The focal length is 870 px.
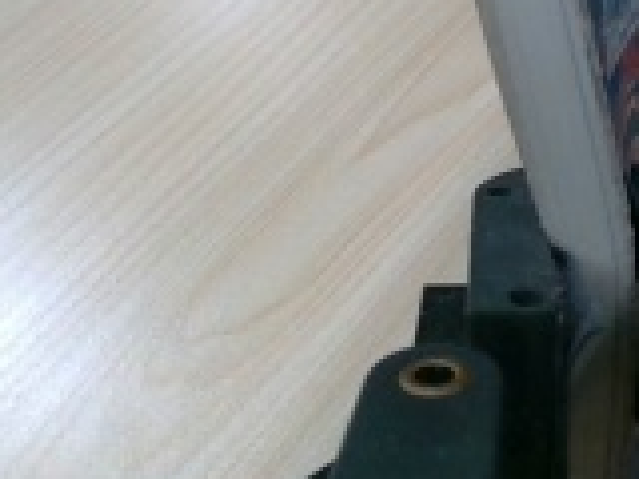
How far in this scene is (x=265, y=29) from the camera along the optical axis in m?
0.33

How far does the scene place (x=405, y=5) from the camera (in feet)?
0.99

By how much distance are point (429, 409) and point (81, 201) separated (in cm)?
24.6

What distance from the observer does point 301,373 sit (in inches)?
8.45

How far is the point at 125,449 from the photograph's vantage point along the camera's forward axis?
0.730 ft

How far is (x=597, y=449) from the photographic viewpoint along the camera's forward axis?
8.7 cm

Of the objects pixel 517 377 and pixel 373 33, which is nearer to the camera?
pixel 517 377

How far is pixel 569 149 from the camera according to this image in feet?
0.27

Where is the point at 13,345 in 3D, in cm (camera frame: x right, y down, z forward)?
(-8.0, 2.8, 26.4)

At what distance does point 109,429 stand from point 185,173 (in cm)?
8.8

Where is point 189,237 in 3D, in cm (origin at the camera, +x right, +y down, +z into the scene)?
(-3.5, -0.1, 26.4)

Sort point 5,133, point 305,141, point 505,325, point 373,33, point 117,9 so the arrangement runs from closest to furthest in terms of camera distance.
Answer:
point 505,325, point 305,141, point 373,33, point 5,133, point 117,9

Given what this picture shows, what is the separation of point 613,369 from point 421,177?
0.517 ft

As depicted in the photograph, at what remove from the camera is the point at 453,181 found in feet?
0.77

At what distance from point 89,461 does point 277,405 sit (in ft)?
0.15

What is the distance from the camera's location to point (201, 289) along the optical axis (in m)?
0.25

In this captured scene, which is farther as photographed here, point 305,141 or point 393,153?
point 305,141

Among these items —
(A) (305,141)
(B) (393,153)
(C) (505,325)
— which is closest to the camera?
(C) (505,325)

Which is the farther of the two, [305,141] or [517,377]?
[305,141]

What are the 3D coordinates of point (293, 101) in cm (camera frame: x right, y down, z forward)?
(-0.7, -4.5, 28.9)

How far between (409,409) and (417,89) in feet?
0.69

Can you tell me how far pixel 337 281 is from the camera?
229 mm
